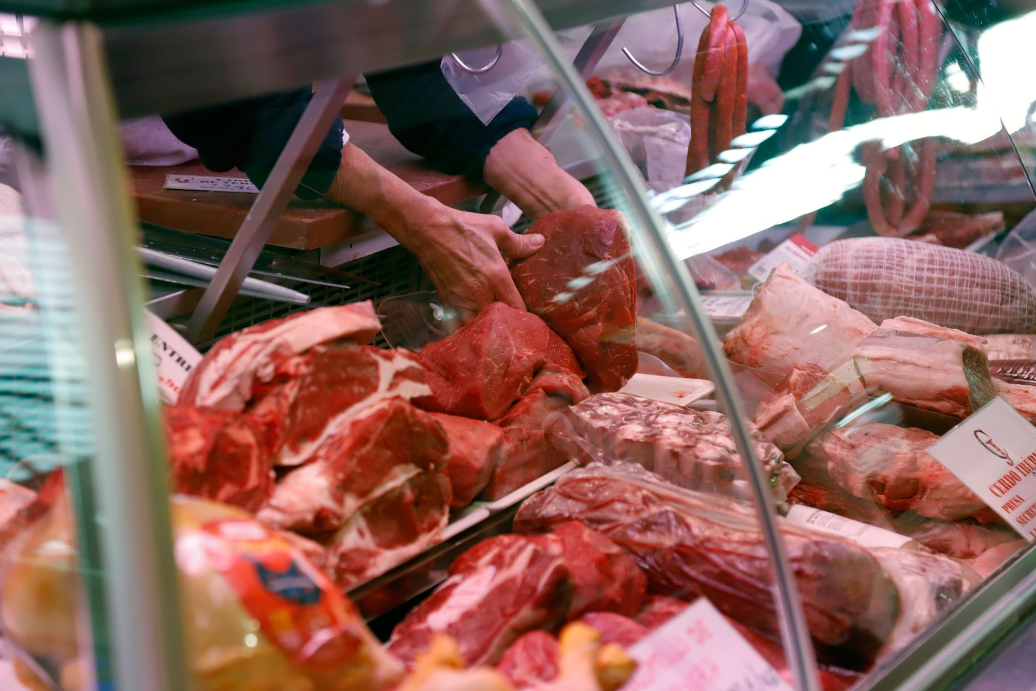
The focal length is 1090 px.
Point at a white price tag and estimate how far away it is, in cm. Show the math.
Location: (699, 656)
Endpoints: (631, 649), (776, 670)
Span in pixels = sqrt((776 - 631)^2 + (670 - 649)^2) = 147 px
True span ≈ 12.1 cm
Distance = focal length * true span / span in pixels = 1090 * 12.1 / 147 = 89.7 cm
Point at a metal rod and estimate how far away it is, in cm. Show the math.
Location: (267, 208)
Endpoints: (192, 342), (342, 79)
Span in pixels = sqrt((342 - 192)^2 + (342 - 79)^2) = 303 px
True span ≈ 29.7 cm
Distance = focal length * true span / span in pixels = 1090 * 29.7 / 303 = 106.8 cm
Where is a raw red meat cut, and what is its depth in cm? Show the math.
Location: (726, 554)
Endpoints: (540, 492), (894, 619)
Span in pixels = sqrt((894 - 540)^2 + (619 - 492)^2) = 376 px
True span ≈ 35.4 cm
Distance = focal length * true span / span in pixels = 1090 * 35.4 / 376 = 102.6 cm
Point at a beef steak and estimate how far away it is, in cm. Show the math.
Location: (585, 290)
Endpoints: (564, 209), (614, 389)
Span in pixels = sqrt((614 - 564)^2 + (389 - 209)^2) = 187 px
True span ≈ 23.4 cm
Distance = focal length * true span / span in pixels = 1090 * 23.4 / 187 = 136.4 cm
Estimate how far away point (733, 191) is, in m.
1.65
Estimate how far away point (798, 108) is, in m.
1.73
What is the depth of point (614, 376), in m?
1.39
